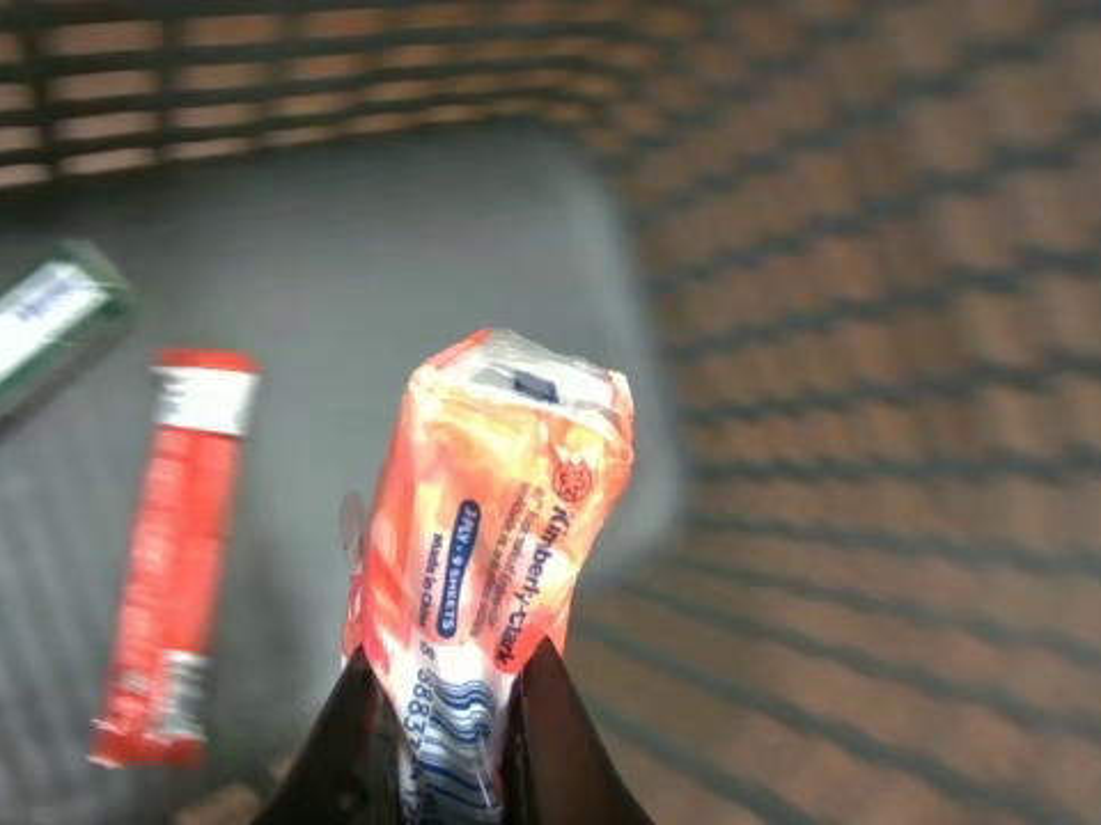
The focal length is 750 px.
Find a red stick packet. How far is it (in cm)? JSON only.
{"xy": [147, 725], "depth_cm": 27.1}
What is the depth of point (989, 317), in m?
0.261
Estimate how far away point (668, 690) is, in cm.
29.3
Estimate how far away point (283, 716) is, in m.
0.293
